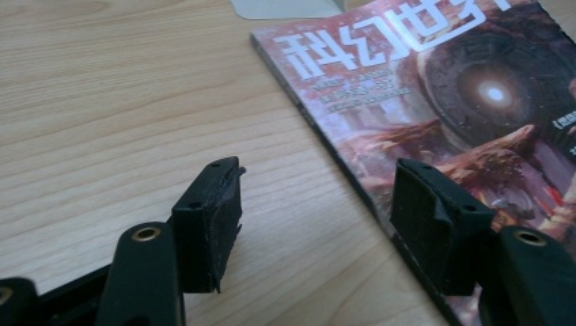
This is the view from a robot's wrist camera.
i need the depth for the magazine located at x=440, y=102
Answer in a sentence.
Along the camera's viewing axis, the magazine located at x=440, y=102 is 6.6in out.
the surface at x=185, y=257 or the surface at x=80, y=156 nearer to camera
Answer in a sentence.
When the surface at x=185, y=257 and the surface at x=80, y=156 are compared by distance to the camera, the closer is the surface at x=185, y=257.
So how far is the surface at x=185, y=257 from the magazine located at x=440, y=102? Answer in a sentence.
The magazine located at x=440, y=102 lies at a distance from the surface at x=185, y=257 of about 6.3in.
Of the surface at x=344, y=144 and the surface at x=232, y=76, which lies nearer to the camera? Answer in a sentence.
Of the surface at x=344, y=144 and the surface at x=232, y=76, the one in front from the camera's view is the surface at x=344, y=144.
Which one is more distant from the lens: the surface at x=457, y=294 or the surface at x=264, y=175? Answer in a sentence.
Of the surface at x=457, y=294 and the surface at x=264, y=175, the camera is farther from the surface at x=264, y=175.
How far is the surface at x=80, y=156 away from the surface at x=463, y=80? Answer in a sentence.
distance from the surface at x=80, y=156 to the surface at x=463, y=80 is roughly 8.1in
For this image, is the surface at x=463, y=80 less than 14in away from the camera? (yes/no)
Yes
